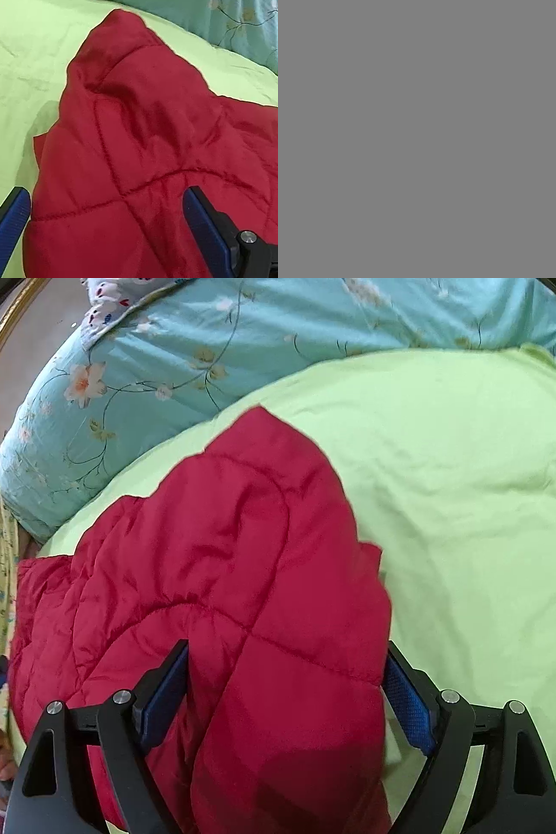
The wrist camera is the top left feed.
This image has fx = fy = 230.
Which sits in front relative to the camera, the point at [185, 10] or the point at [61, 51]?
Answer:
The point at [61, 51] is nearer the lens.
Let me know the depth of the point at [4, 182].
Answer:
Estimated at 19.8 cm.
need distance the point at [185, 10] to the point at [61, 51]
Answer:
31.4 cm
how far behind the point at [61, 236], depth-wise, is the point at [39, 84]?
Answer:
16.5 cm, approximately.
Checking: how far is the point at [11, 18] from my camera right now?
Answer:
Maybe 30.2 cm.
